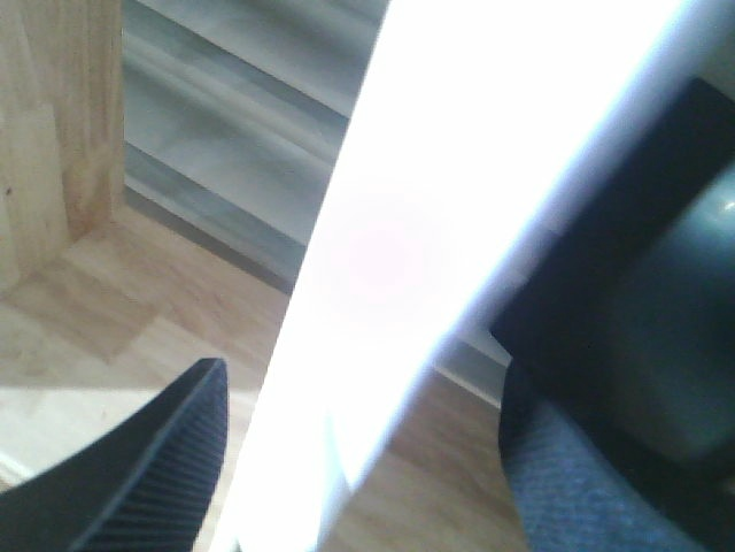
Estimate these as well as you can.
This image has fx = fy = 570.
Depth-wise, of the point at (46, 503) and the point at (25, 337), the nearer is the point at (46, 503).
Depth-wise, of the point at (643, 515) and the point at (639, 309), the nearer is the point at (643, 515).
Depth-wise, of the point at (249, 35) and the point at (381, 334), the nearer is the point at (381, 334).
